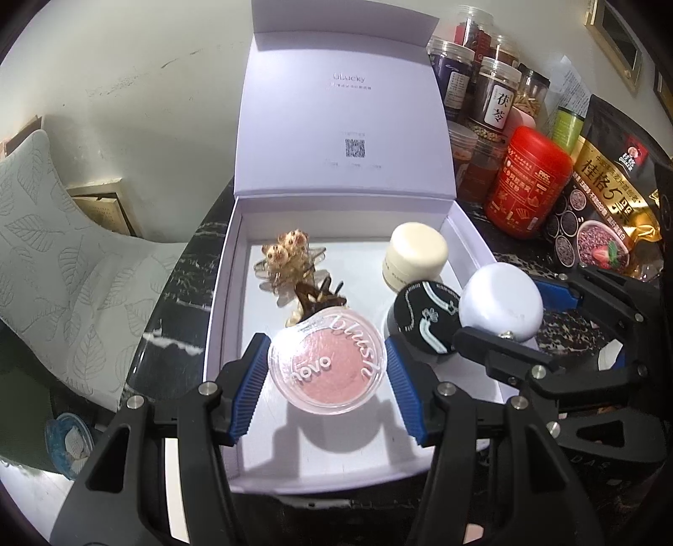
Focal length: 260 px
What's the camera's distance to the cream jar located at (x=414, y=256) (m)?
0.198 m
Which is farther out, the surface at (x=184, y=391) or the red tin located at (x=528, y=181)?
the red tin located at (x=528, y=181)
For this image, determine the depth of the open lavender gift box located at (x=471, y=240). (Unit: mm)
224 mm
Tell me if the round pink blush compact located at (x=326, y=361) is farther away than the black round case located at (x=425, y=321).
no
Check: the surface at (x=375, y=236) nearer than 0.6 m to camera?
yes
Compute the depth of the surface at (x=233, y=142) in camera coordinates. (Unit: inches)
18.0 in
